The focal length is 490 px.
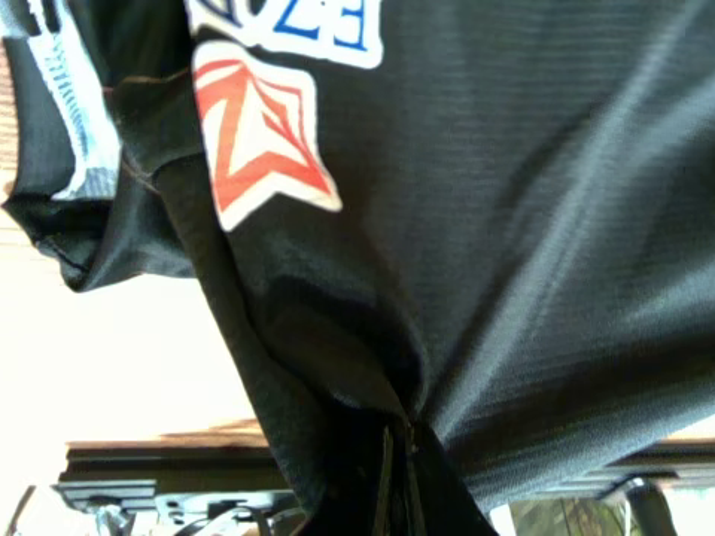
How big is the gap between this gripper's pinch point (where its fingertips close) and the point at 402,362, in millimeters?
49

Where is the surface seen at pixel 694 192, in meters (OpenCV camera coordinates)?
(0.124, -0.028, 0.166)

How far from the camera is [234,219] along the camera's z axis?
0.421 feet

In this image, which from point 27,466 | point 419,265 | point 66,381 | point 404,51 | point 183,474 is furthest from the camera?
point 27,466

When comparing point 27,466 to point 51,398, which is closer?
point 51,398

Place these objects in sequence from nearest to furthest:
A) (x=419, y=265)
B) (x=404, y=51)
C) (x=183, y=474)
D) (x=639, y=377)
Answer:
(x=404, y=51), (x=419, y=265), (x=639, y=377), (x=183, y=474)

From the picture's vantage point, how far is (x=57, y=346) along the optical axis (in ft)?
0.737

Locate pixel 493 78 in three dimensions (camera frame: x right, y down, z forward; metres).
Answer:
(0.039, -0.054, 0.135)

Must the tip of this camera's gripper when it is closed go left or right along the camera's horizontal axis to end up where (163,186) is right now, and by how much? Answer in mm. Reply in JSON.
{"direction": "left", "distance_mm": 58}

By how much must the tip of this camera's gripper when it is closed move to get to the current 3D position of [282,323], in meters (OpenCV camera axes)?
(-0.027, -0.019, 0.033)

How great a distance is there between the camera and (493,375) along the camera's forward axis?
0.164 metres

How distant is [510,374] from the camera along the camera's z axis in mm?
167

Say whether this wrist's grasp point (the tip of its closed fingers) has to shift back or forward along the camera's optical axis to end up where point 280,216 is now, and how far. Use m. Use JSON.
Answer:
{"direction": "forward", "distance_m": 0.035}

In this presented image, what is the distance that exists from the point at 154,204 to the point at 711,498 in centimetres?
47.7

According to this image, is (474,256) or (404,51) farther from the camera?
(474,256)

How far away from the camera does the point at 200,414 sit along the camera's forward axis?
27.7cm

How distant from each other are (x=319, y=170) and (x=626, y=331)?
132mm

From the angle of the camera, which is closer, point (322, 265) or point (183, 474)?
point (322, 265)

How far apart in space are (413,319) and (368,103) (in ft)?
0.213

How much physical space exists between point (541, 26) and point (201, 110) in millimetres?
92

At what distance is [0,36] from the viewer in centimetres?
11.9

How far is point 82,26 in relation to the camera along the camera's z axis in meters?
0.117

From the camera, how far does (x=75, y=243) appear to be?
0.501ft

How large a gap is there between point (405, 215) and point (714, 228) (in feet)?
0.400

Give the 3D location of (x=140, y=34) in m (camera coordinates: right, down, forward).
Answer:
(-0.051, -0.055, 0.119)

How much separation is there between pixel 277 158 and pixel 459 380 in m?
0.090

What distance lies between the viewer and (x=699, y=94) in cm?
14.7
